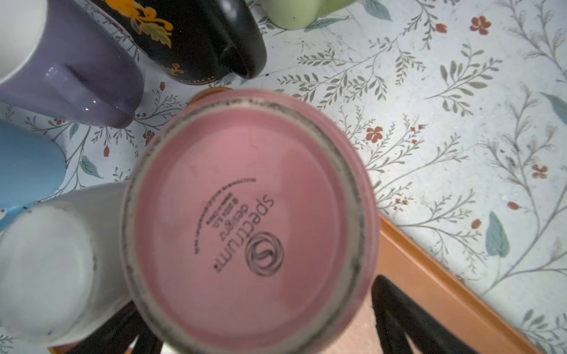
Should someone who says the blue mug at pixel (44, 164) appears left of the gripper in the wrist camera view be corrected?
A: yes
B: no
B: no

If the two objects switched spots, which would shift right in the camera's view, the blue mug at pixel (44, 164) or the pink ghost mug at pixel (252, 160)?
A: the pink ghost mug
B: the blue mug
B: the blue mug

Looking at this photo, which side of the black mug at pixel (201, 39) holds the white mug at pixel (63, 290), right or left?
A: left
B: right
A: left

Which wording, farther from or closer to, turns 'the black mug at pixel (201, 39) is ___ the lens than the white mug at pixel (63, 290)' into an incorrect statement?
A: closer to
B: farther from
A: closer to

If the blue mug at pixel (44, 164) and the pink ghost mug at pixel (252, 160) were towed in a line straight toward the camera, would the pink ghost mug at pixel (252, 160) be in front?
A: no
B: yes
B: yes

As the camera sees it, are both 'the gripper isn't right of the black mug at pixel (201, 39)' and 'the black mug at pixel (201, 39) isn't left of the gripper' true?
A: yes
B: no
B: no

